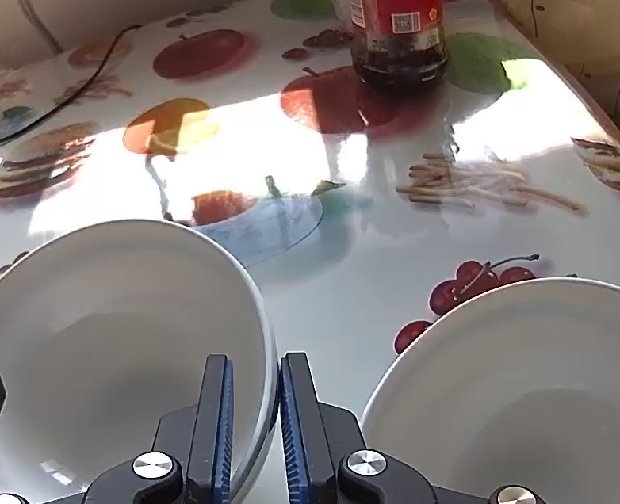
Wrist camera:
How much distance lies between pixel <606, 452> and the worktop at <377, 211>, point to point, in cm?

Roughly 15.1 cm

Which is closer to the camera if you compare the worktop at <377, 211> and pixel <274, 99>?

The worktop at <377, 211>

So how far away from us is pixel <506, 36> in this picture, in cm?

Roughly 33.0 cm

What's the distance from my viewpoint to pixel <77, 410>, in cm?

Roughly 14.9 cm

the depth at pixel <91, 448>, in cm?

Roughly 14.4 cm

